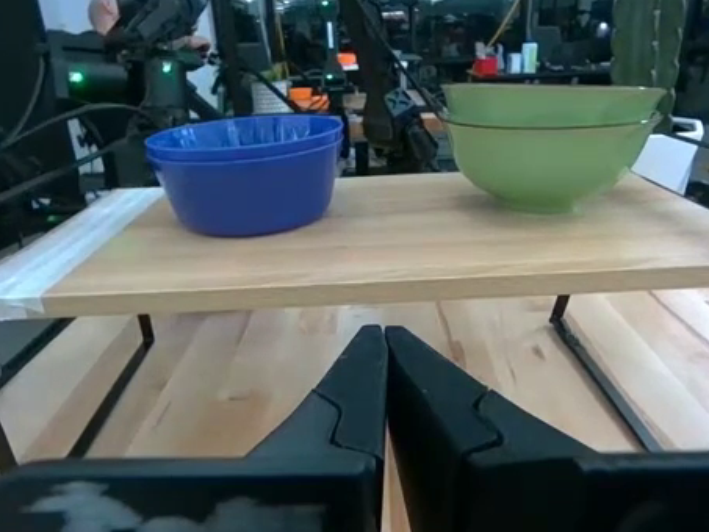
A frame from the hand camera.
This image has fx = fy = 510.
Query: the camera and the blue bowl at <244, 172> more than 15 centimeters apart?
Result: Yes
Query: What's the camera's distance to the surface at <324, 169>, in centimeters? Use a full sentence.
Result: The camera sees the surface at <324, 169> at a depth of 28.7 centimeters.
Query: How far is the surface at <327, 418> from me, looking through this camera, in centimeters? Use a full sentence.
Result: The surface at <327, 418> sits 6.6 centimeters from the camera.
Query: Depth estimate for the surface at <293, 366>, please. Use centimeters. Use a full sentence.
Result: The distance between the lens and the surface at <293, 366> is 41.4 centimeters.
